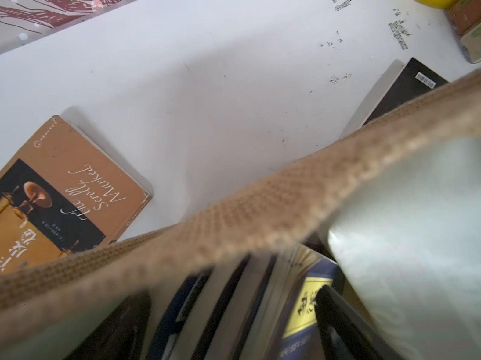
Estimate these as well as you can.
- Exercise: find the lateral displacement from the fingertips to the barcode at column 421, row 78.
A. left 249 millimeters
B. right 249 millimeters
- B.
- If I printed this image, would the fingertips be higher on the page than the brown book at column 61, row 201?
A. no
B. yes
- A.
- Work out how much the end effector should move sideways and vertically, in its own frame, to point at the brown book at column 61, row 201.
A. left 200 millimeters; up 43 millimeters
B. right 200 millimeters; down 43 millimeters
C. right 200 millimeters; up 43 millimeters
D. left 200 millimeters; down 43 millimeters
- D.
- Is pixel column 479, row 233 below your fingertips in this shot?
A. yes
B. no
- B.
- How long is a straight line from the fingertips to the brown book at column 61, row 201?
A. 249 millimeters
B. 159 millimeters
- A.
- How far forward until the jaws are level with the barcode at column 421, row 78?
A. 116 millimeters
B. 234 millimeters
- B.
